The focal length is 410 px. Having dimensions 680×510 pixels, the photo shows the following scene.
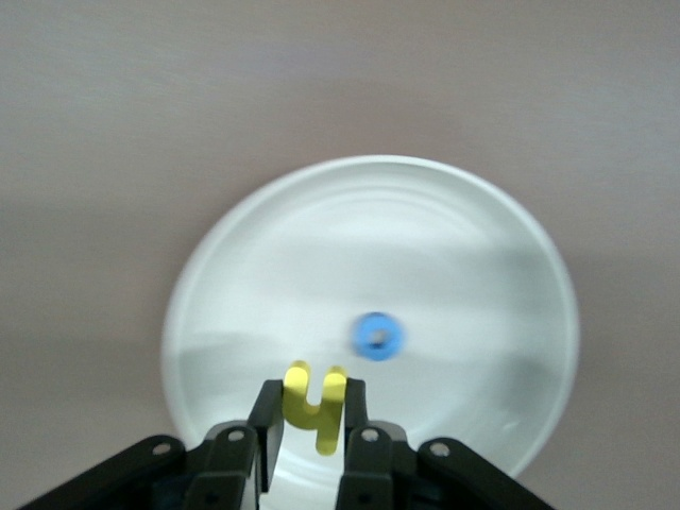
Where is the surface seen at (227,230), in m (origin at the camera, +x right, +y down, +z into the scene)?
(-0.051, -0.012, 0.182)

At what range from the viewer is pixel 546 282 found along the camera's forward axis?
7.83 inches

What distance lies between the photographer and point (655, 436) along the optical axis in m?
0.243

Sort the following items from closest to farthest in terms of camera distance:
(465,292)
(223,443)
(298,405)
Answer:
(223,443) → (298,405) → (465,292)

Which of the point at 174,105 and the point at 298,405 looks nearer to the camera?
the point at 298,405

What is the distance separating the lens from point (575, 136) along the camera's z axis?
0.679 feet

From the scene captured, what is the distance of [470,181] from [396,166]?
0.109ft

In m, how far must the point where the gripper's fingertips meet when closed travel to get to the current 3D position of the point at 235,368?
0.066

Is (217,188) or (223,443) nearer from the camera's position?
(223,443)

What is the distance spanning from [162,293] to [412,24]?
18.0 cm

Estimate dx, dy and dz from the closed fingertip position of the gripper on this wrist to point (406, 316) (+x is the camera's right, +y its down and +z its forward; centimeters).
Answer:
(4.4, -2.9, 5.1)

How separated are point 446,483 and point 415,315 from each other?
0.119 meters

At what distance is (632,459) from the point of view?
0.805 ft

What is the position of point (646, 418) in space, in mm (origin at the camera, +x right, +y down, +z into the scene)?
(179, 95, 241)

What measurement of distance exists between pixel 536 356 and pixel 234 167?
0.181 meters

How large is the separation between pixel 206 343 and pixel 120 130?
0.110 m

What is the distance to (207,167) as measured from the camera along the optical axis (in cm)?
19.9

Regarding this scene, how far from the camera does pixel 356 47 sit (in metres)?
0.193

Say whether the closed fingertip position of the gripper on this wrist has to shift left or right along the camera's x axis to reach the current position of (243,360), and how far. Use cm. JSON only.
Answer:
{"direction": "left", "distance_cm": 4.0}

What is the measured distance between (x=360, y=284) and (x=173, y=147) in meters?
0.113

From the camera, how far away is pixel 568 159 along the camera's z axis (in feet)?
0.685

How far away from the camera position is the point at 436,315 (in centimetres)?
21.5

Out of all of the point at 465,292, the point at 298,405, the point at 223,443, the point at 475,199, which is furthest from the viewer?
the point at 465,292

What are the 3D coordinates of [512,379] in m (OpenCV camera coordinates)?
(0.091, 0.066, 0.218)

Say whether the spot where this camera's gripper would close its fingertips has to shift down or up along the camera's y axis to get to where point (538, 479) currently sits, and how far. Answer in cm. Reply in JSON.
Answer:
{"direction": "down", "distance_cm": 7.4}

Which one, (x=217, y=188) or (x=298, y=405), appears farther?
(x=217, y=188)

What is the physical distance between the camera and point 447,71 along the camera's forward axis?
0.647 feet
